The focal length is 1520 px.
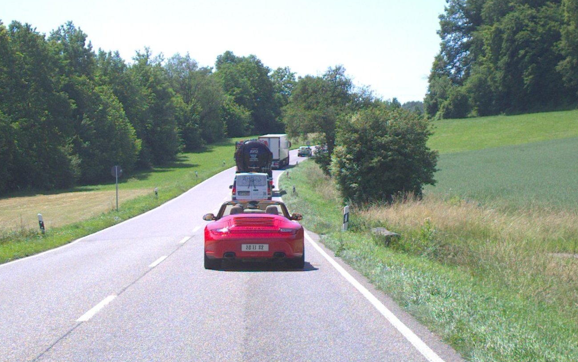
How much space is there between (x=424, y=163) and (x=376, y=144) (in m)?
2.86

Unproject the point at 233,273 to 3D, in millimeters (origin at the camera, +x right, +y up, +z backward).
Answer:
(-982, -1636, -27043)

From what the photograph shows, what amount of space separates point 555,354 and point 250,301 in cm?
741

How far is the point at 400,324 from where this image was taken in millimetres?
17499

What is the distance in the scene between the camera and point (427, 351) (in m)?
14.5

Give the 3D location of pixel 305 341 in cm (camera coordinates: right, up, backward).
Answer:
(16, -161, -1534)

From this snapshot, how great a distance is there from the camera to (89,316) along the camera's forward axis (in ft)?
61.1

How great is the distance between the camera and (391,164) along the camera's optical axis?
245 feet

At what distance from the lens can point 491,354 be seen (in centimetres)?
1358

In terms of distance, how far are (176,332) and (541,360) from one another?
532 centimetres

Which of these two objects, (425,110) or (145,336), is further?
(425,110)

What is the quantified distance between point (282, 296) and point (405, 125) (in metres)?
54.3

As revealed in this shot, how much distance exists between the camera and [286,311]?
741 inches

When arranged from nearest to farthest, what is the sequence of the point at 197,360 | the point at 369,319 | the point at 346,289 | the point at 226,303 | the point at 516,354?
the point at 516,354 → the point at 197,360 → the point at 369,319 → the point at 226,303 → the point at 346,289

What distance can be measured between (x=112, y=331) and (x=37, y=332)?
2.82 feet

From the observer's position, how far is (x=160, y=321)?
703 inches

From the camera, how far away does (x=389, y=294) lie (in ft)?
72.8

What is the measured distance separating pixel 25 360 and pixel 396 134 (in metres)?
62.7

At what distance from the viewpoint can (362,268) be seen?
2910cm

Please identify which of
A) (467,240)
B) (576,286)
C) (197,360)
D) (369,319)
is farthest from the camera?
(467,240)

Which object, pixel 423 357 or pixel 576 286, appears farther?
pixel 576 286

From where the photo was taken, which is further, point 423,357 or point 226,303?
point 226,303

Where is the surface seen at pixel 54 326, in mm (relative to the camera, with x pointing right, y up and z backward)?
(-2692, -1655, -17394)
